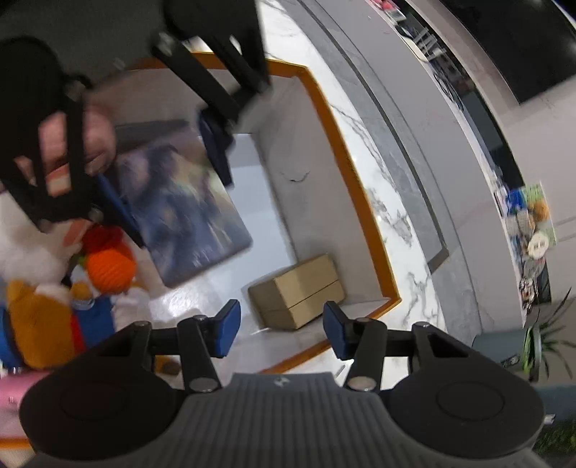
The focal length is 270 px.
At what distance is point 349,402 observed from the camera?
0.049 m

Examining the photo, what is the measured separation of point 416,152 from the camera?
1.290 m

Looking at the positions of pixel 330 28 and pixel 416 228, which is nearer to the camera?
pixel 416 228

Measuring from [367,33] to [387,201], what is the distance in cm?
154.3

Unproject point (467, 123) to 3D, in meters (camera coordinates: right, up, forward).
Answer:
(1.065, 0.705, 1.188)

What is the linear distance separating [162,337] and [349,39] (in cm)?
191.9

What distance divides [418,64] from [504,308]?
58.12 inches

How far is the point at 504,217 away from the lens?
1108 mm

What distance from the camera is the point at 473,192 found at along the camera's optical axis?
45.71 inches

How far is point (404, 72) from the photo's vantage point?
1196 millimetres

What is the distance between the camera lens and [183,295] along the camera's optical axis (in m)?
0.218

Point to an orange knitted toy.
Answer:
(112,266)

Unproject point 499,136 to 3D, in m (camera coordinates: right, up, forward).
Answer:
(1.255, 0.633, 1.110)

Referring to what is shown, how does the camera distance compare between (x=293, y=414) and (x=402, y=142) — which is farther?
(x=402, y=142)

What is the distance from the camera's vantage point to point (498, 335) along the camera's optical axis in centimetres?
110.9

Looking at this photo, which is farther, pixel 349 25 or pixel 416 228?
pixel 349 25

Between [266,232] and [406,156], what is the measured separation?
1218mm

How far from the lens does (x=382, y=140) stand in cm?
115.0
